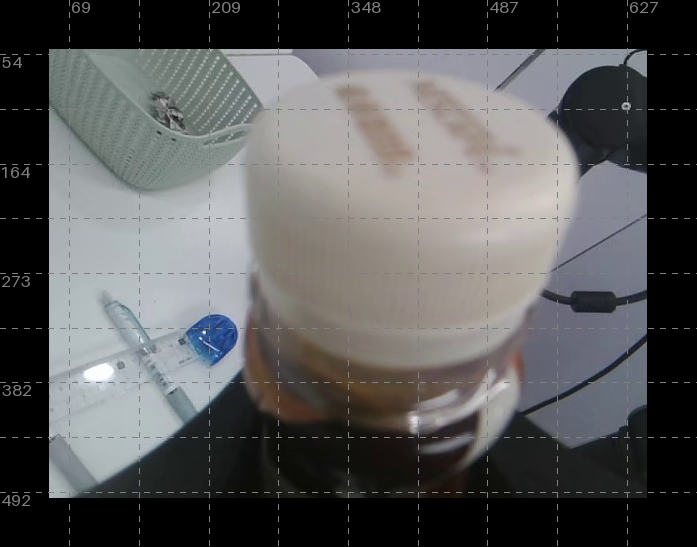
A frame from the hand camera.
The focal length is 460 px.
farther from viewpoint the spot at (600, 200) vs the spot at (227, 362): the spot at (600, 200)
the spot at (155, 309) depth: 14.9 in
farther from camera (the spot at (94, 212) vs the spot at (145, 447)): the spot at (94, 212)
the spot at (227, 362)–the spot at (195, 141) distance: 7.5 in
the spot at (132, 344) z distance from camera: 13.7 in
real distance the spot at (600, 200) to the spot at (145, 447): 27.0 in
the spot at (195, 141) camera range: 15.4 in
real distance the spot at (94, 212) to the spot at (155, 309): 4.0 in
